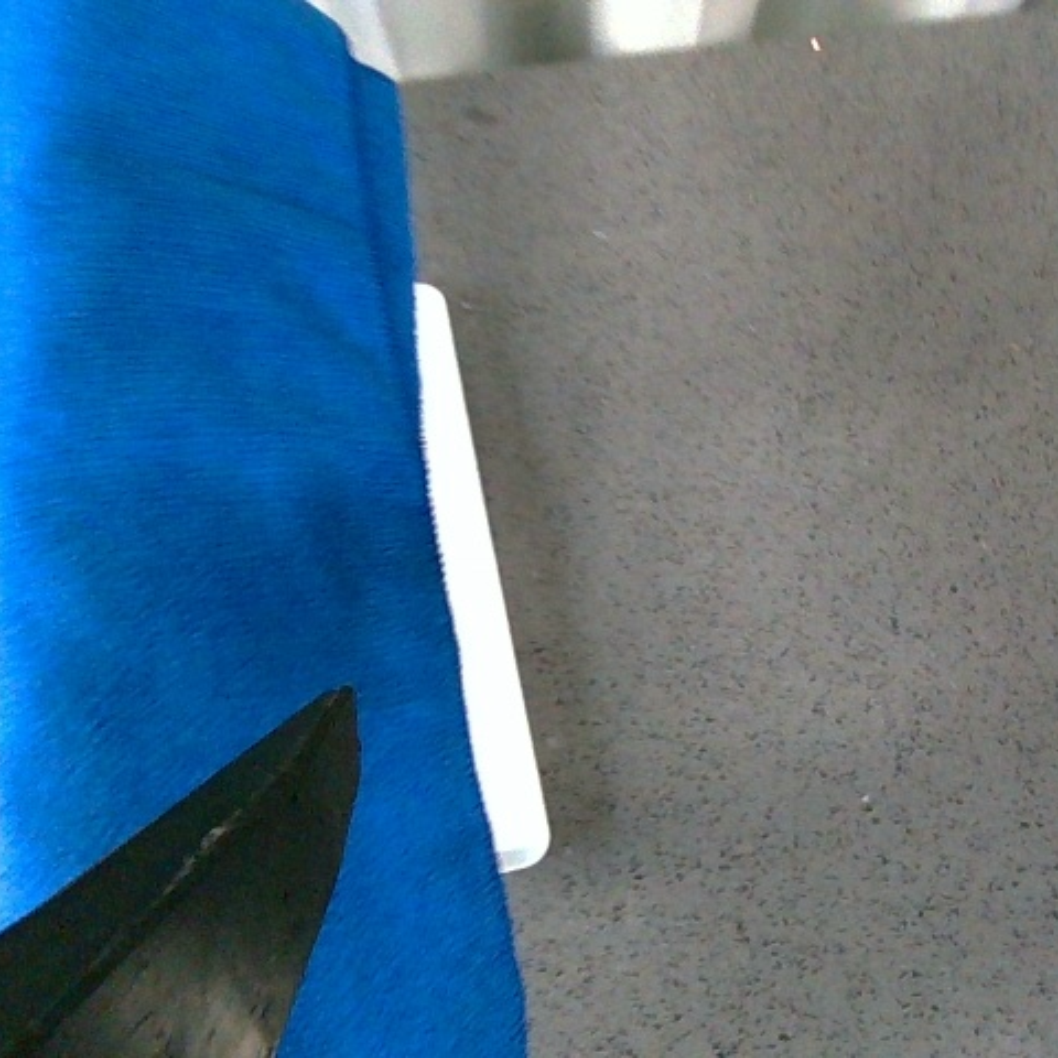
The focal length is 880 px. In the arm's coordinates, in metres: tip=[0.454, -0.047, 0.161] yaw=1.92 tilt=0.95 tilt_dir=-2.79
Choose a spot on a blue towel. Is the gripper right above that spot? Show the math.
Blue towel: at (206, 527)
Where the gripper would land: (636, 871)
Offset right in the picture ≈ -0.102 m
Offset up in the picture ≈ 0.058 m
Picture right, in the arm's axes = (cos(yaw), sin(yaw)) = (cos(1.92), sin(1.92)) = (-0.342, 0.940)
Picture up, in the arm's axes = (-sin(yaw), cos(yaw)) = (-0.940, -0.342)
Move = offset right * picture right + offset up * picture up = -0.102 * (-0.342, 0.940) + 0.058 * (-0.940, -0.342) = (-0.020, -0.116) m
Goal = tip + move = (0.454, -0.047) + (-0.020, -0.116) = (0.434, -0.163) m
Distance to move = sqrt((-0.020)^2 + (-0.116)^2) = 0.118 m
Lined up (within 0.02 m)? 0.118 >= 0.02, so no
